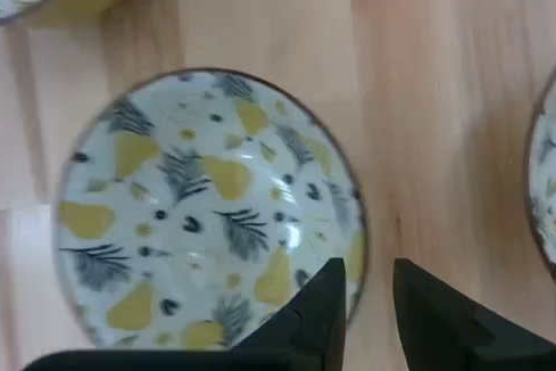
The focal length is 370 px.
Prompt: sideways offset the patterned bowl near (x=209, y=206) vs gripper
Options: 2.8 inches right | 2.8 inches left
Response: 2.8 inches left

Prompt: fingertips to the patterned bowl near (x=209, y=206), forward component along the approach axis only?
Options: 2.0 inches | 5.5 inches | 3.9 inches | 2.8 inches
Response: 2.8 inches

